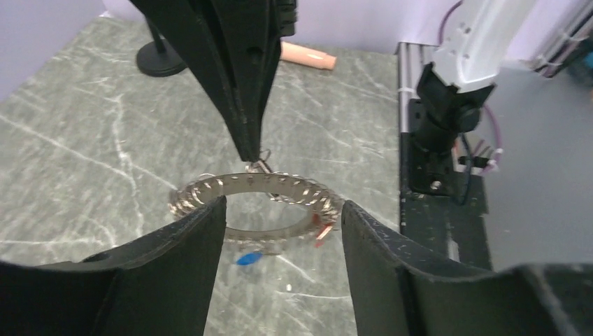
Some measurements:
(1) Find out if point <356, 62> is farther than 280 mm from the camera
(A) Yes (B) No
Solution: (A) Yes
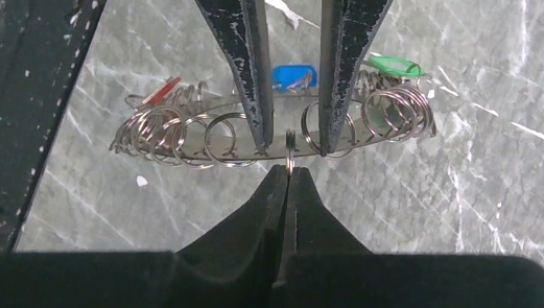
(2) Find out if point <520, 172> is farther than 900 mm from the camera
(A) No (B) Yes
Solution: (A) No
